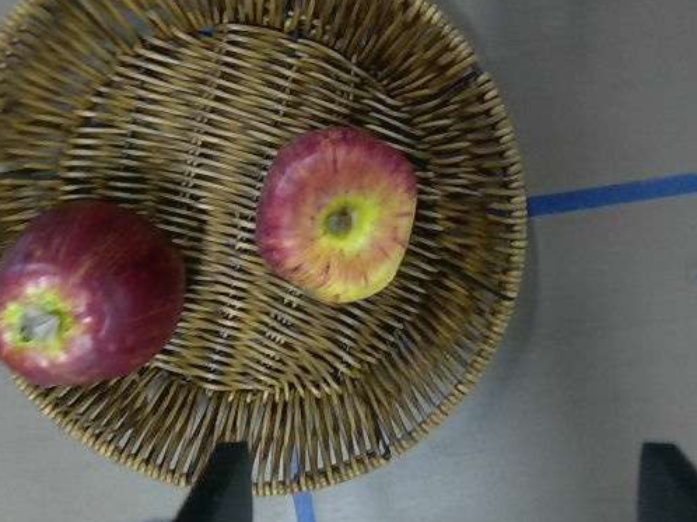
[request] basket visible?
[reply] Yes.
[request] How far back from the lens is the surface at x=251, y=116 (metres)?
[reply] 0.310 m.
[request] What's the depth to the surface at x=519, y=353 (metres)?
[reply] 0.341 m.
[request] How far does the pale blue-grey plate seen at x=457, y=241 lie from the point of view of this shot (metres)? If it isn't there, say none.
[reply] none
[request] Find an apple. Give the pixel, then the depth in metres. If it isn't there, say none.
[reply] x=338, y=213, 0.261 m
